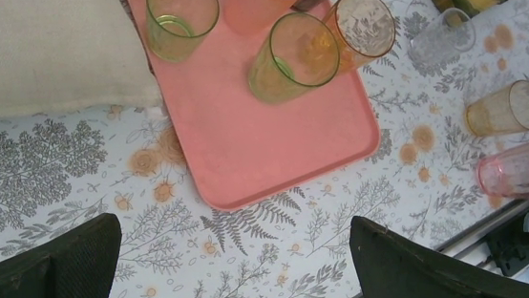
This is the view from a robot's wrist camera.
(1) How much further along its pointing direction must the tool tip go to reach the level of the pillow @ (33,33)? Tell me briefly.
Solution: 7.1 in from the fingertips.
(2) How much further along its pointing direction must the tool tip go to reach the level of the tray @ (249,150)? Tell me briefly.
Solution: 9.2 in from the fingertips.
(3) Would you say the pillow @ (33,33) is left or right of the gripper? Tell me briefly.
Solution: Going by the photo, left.
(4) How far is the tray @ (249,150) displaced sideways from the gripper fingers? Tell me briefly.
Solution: About 0.8 in to the right, I think.
